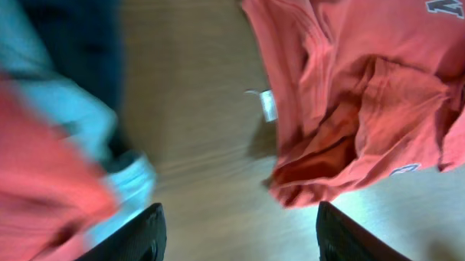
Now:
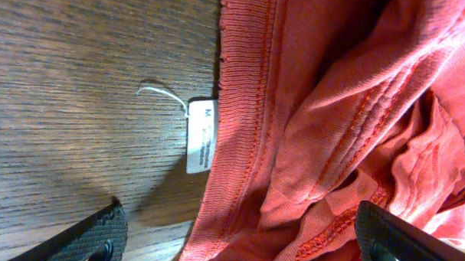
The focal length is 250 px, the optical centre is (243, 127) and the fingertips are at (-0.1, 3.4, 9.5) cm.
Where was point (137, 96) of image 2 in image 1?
[244, 95]
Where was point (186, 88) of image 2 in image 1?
[259, 88]
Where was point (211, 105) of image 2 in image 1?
[269, 92]
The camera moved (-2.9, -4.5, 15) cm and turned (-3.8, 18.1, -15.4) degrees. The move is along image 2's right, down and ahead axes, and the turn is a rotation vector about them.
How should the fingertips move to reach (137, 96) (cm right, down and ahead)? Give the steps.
In image 1: (244, 95)
Lens distortion: small
Corrected for the turn = (244, 95) rotated by (3.8, -18.1, 15.4) degrees = (174, 67)
Shift in x = 174 - 137 = 37 px
Pixels from centre = 174 - 243 = -69 px
Depth = (focal length * move right - pixels from centre * move ahead) / shift = (250 * (-2.9) - (-69) * 15) / 37 = (-725 - (-1035)) / 37 = 310 / 37 = 8.4 cm
Right of the camera = (x - centre x) * depth / focal length = (137 - 243) * 8.4 / 250 = -3.6 cm
Down from the camera = (y - centre y) * depth / focal length = (96 - 127) * 8.4 / 250 = -1.0 cm
Offset = (right, down, depth) - fingertips = (-3.6, -1.0, 8.4) - (-0.1, 3.4, 9.5) = (-3.5, -4.4, -1.1) cm
If I closed now, would that point be between the fingertips? no
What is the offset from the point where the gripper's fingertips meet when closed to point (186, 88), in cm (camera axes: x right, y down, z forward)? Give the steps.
In image 1: (259, 88)
Lens distortion: small
Corrected for the turn = (259, 88) rotated by (3.8, -18.1, 15.4) degrees = (192, 65)
Shift in y = 65 - 88 = -23 px
Pixels from centre = 65 - 127 = -62 px
Depth = (focal length * move down - pixels from centre * move ahead) / shift = (250 * (-4.5) - (-62) * 15) / (-23) = (-1125 - (-930)) / (-23) = -195 / (-23) = 8.5 cm
Right of the camera = (x - centre x) * depth / focal length = (186 - 243) * 8.5 / 250 = -1.9 cm
Down from the camera = (y - centre y) * depth / focal length = (88 - 127) * 8.5 / 250 = -1.3 cm
Offset = (right, down, depth) - fingertips = (-1.9, -1.3, 8.5) - (-0.1, 3.4, 9.5) = (-1.8, -4.7, -1.0) cm
If I closed now, would that point be between the fingertips? no
